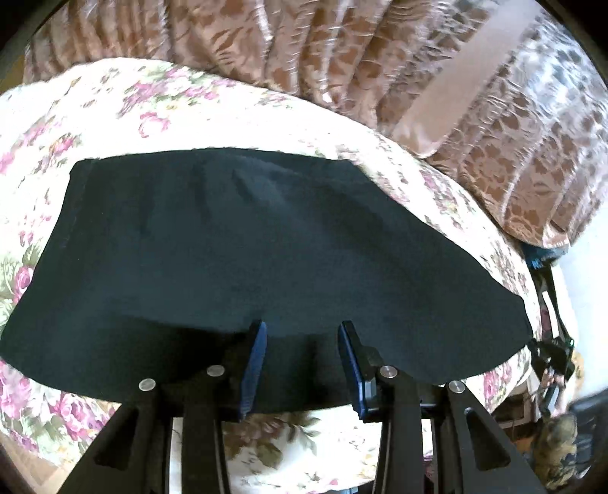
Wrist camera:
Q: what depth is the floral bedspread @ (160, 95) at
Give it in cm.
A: approximately 25.0 centimeters
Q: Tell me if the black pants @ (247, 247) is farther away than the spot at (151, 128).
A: no
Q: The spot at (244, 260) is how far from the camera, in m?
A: approximately 0.165 meters
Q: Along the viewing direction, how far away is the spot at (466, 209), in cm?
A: approximately 53.4 centimeters
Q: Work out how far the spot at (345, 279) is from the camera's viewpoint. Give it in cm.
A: approximately 19.5 centimeters
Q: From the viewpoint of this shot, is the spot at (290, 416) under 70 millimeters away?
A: no
